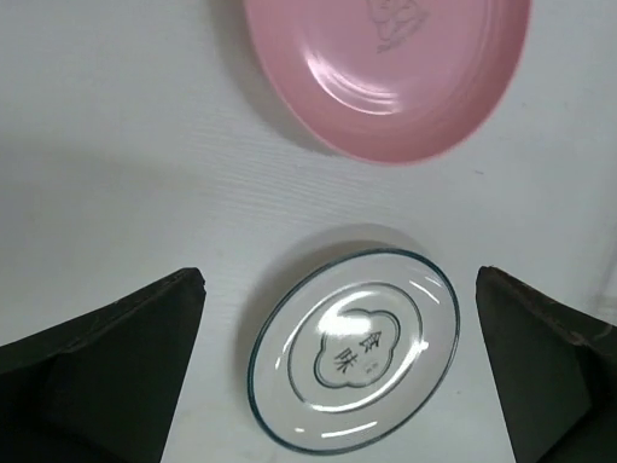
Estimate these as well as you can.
> Estimate the real-world distance between the plain pink round plate near (388, 30) and the white teal-ringed plate near (353, 352). Measure in inches. A rough figure will do.
about 9 inches
> Planning a pinch grasp on the white teal-ringed plate near (353, 352): how wide is it, in inches? A rough figure will do.
about 7 inches
> Which object has the greater depth, the white teal-ringed plate near (353, 352) or the plain pink round plate near (388, 30)?
the white teal-ringed plate
